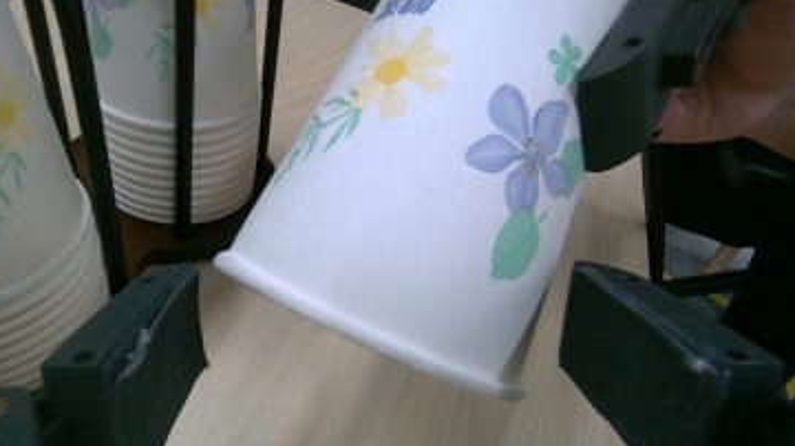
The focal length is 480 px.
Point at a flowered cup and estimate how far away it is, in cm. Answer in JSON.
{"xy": [403, 235], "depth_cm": 7.9}
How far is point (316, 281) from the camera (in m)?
0.08
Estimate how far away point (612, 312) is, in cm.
7.8
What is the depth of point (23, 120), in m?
0.11
